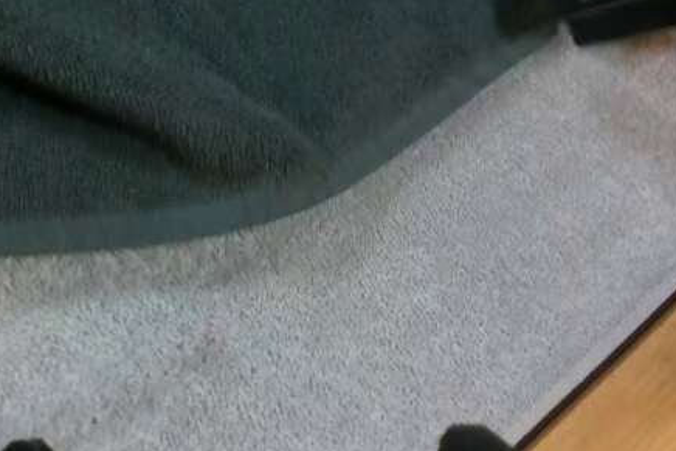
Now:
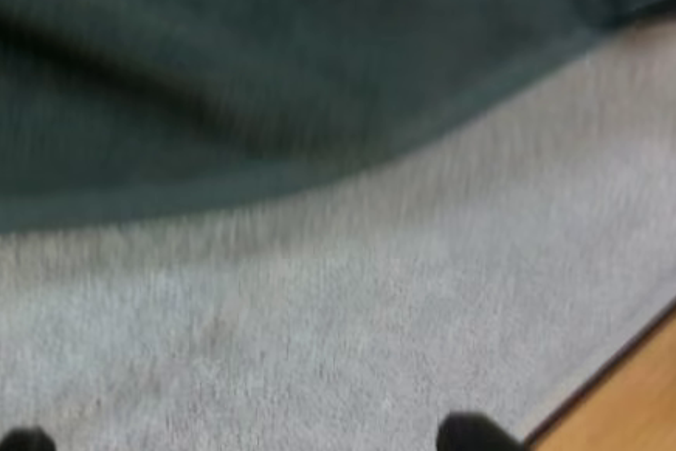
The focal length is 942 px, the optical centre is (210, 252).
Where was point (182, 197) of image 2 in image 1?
[172, 219]
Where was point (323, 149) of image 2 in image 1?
[308, 169]
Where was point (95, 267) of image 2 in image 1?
[89, 288]
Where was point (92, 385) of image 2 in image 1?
[88, 403]
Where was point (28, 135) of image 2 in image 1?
[22, 164]
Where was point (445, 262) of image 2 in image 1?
[431, 276]
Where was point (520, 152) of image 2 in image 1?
[502, 167]
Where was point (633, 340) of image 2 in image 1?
[619, 347]
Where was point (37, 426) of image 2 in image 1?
[37, 439]
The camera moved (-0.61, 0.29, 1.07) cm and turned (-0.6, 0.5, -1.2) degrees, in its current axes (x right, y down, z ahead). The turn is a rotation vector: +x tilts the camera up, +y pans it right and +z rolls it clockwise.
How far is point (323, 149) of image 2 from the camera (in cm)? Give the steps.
In image 1: (308, 169)
Lens distortion: small
Corrected for the turn = (308, 169) rotated by (0.6, -0.5, 1.2) degrees = (302, 161)
Disparity in x = 302 - 323 = -21 px
Pixels from centre = 302 - 210 = 92 px
Depth = (focal length * move right - pixels from centre * move ahead) / disparity = (942 * (-0.61) - 92 * 1.07) / (-21) = (-574.62 - 98.44) / (-21) = -673.06 / (-21) = 32.1 cm
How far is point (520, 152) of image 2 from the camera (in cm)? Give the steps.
In image 1: (502, 167)
Lens distortion: small
Corrected for the turn = (502, 167) rotated by (0.6, -0.5, 1.2) degrees = (495, 163)
Disparity in x = 495 - 520 = -25 px
Pixels from centre = 495 - 210 = 285 px
Depth = (focal length * move right - pixels from centre * move ahead) / disparity = (942 * (-0.61) - 285 * 1.07) / (-25) = (-574.62 - 304.95) / (-25) = -879.57 / (-25) = 35.2 cm
